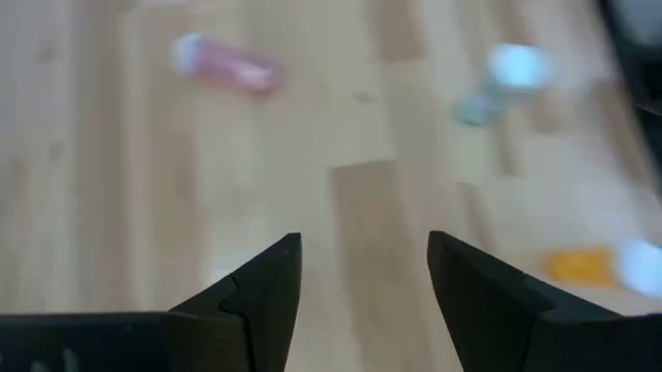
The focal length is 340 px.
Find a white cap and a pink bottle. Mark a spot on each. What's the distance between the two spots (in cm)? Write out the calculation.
White cap: at (520, 63), depth ≈ 18.4 cm
Pink bottle: at (205, 60), depth ≈ 24.4 cm
Gap in the image plane ≈ 19.9 cm
Depth gap = 24.4 − 18.4 = 6.0 cm
Total distance = √(gap in the image plane² + depth gap²) = √(19.9² + 6.0²) = 20.8 cm
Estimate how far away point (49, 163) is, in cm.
22.7
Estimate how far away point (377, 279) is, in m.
0.217
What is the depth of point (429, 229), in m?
0.225
